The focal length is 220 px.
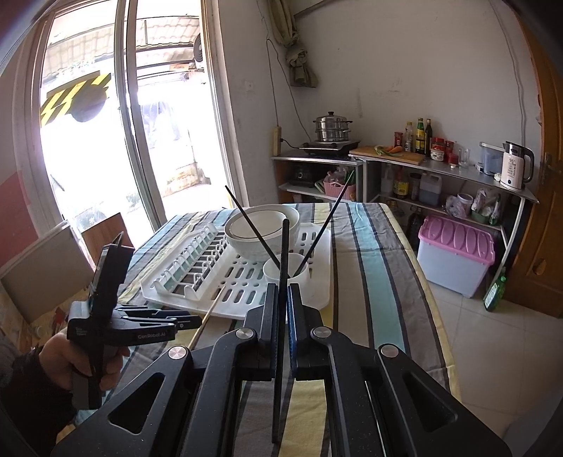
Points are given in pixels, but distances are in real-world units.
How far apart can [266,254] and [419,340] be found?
301 mm

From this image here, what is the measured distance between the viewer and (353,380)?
51mm

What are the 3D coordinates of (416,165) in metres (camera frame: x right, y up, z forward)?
(0.727, 0.379, 0.944)

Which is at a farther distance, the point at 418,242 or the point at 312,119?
the point at 312,119

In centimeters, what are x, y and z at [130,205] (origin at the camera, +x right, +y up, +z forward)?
(-95.8, 19.5, 114.8)

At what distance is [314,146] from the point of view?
4.588 feet

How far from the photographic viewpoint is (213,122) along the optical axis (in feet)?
4.61

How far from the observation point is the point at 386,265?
38.7 centimetres

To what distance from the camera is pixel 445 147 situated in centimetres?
104.1

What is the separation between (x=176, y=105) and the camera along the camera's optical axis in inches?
90.77

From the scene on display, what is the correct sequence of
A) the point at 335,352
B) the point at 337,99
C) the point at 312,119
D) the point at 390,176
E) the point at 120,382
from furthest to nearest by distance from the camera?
the point at 312,119, the point at 337,99, the point at 390,176, the point at 120,382, the point at 335,352

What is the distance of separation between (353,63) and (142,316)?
6.330 feet

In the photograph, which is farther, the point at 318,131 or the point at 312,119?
the point at 312,119

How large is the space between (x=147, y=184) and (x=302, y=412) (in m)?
1.38

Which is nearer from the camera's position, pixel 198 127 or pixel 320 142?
pixel 320 142

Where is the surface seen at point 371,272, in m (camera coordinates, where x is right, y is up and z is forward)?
(0.173, -0.069, 0.381)

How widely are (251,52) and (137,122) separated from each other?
0.95 m

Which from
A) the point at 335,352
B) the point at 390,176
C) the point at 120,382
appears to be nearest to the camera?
the point at 335,352

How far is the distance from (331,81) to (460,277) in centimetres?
173.1

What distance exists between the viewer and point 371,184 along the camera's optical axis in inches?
52.18

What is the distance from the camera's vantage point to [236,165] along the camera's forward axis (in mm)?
1523

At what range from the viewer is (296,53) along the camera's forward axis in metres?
1.32

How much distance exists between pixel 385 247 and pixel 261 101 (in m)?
1.46
